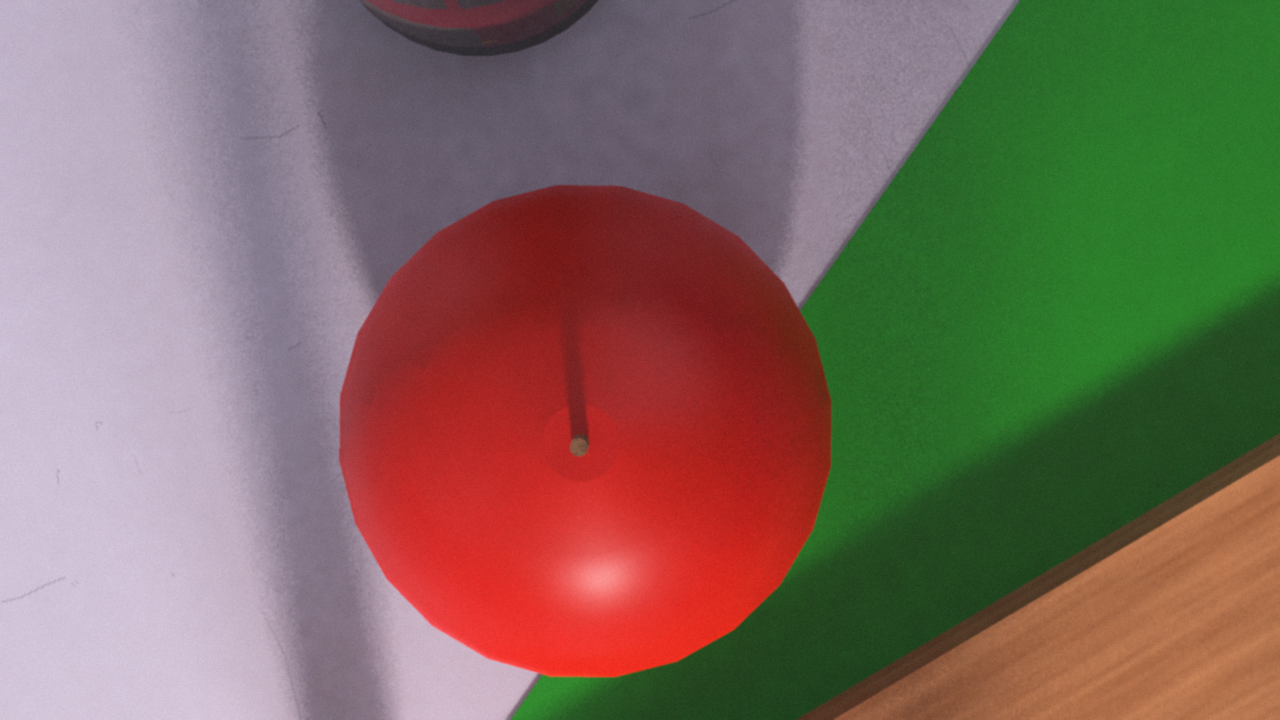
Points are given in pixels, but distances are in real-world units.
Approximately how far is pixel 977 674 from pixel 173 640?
0.444 feet

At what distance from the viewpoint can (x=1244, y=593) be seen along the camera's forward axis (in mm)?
394

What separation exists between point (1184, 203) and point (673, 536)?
0.121 m

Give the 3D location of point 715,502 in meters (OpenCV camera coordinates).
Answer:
(0.011, 0.020, 0.346)

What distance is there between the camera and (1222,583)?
394 mm

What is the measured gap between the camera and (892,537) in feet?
1.349

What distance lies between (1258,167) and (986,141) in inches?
1.82

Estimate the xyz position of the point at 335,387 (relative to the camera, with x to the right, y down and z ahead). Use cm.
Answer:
(-5.2, 0.5, 41.1)

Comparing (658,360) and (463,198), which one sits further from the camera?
(463,198)

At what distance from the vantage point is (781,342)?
14.01 inches

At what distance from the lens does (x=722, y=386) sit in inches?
13.60

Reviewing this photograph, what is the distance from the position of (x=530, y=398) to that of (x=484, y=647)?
43 millimetres

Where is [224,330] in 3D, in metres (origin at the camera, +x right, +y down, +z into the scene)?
(-0.070, -0.005, 0.411)

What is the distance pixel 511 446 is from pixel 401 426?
1.8 centimetres

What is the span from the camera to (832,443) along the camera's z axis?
41.1cm

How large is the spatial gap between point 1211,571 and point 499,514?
125 millimetres

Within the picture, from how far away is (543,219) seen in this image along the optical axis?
1.167 ft

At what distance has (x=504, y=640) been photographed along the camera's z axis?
35.6 cm

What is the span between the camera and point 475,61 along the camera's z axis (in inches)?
16.14
